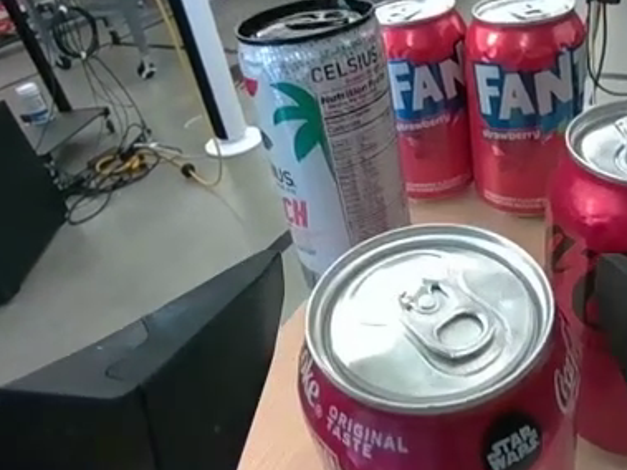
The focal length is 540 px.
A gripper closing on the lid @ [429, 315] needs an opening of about 0.052 m.
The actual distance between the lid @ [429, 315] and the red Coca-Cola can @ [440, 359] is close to 0.012 m.
